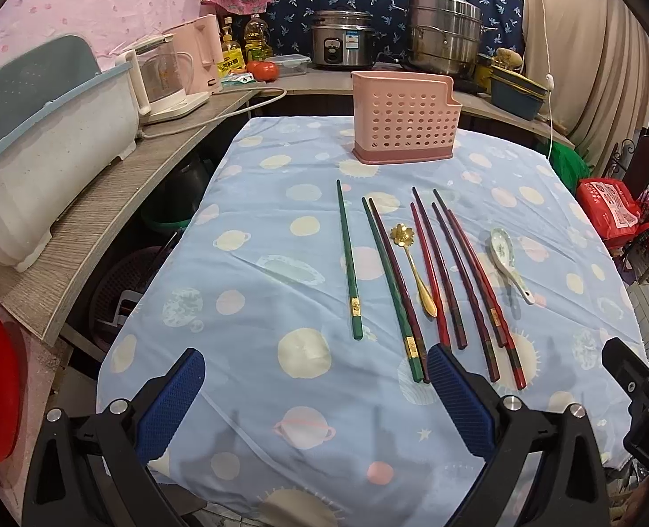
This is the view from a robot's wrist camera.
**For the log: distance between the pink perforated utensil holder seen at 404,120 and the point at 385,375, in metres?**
Estimated: 0.360 metres.

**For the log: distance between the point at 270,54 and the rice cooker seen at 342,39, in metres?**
Estimated: 0.314 metres.

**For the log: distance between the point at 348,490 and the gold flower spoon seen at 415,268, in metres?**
Estimated: 0.220 metres.

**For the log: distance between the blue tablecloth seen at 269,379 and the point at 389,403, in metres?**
Estimated: 0.099 metres.

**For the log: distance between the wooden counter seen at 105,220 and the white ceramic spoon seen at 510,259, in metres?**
Estimated: 0.506 metres.

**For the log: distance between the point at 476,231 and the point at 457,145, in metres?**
Estimated: 0.272 metres.

